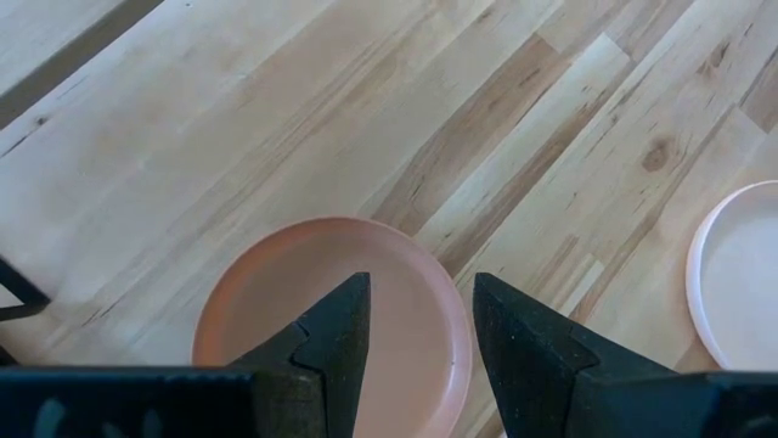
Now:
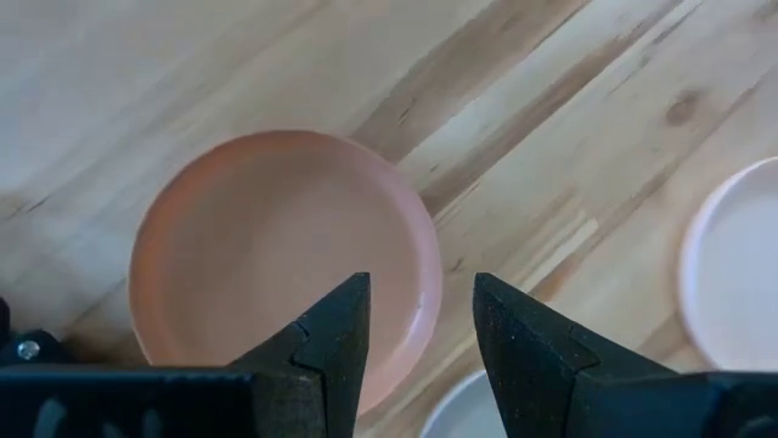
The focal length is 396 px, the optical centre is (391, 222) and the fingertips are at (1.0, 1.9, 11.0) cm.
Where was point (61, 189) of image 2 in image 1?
[127, 293]
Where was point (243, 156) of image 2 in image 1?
[282, 245]
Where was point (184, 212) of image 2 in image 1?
[235, 300]
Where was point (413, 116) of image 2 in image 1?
[423, 192]
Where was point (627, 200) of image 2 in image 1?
[626, 240]
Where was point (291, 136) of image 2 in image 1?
[319, 223]
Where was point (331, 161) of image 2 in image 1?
[354, 239]
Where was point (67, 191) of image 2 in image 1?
[133, 295]
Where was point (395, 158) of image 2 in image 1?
[412, 230]
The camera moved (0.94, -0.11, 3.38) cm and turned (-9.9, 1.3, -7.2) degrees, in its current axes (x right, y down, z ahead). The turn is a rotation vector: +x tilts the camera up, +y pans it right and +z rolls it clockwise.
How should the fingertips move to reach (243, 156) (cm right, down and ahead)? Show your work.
Same point in image 1: (282, 245)
Lens distortion: small
Corrected for the turn = (282, 245) rotated by (9.9, -1.3, 7.2) degrees = (274, 162)
Disparity in x = 274 − 243 = 31 px
Pixels from centre = 274 − 391 = -117 px
Depth = (focal length × move right − pixels from centre × move ahead) ÷ disparity = (396 × 0.94 − (-117) × 3.38) ÷ 31 = (372.24 − (-395.46)) ÷ 31 = 767.7 ÷ 31 = 24.8 cm
Right of the camera = (x − centre x) × depth ÷ focal length = (243 − 391) × 24.8 ÷ 396 = -9.3 cm
Down from the camera = (y − centre y) × depth ÷ focal length = (156 − 222) × 24.8 ÷ 396 = -4.1 cm
Offset = (right, down, depth) − fingertips = (-9.3, -4.1, 24.8) − (1.0, 1.9, 11.0) = (-10.3, -6.0, 13.8) cm
Between the fingers? no
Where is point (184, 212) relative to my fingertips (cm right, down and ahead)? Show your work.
Same point in image 1: (235, 300)
Lens distortion: small
Corrected for the turn = (235, 300) rotated by (9.9, -1.3, 7.2) degrees = (223, 211)
Disparity in x = 223 − 184 = 39 px
Pixels from centre = 223 − 391 = -168 px
Depth = (focal length × move right − pixels from centre × move ahead) ÷ disparity = (396 × 0.94 − (-168) × 3.38) ÷ 39 = (372.24 − (-567.84)) ÷ 39 = 940.08 ÷ 39 = 24.1 cm
Right of the camera = (x − centre x) × depth ÷ focal length = (184 − 391) × 24.1 ÷ 396 = -12.6 cm
Down from the camera = (y − centre y) × depth ÷ focal length = (212 − 222) × 24.1 ÷ 396 = -0.6 cm
Offset = (right, down, depth) − fingertips = (-12.6, -0.6, 24.1) − (1.0, 1.9, 11.0) = (-13.6, -2.5, 13.1) cm
Between the fingers? no
